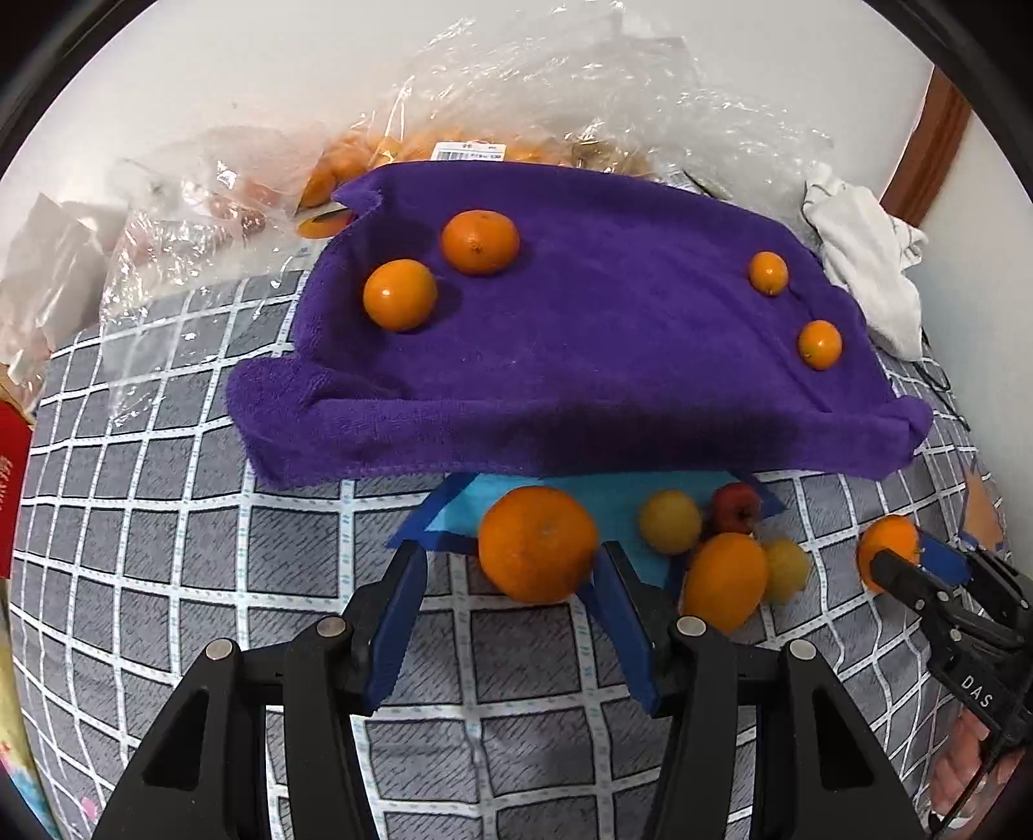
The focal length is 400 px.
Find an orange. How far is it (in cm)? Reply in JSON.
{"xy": [536, 537], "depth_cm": 11.6}
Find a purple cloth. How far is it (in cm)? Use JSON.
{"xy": [625, 342], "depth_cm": 18.8}
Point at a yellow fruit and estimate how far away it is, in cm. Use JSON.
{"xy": [669, 517], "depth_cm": 13.2}
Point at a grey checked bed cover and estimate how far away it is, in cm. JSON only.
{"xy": [511, 730], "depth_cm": 10.8}
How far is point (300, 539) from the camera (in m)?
0.131
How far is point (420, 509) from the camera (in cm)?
14.3
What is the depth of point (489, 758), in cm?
10.2
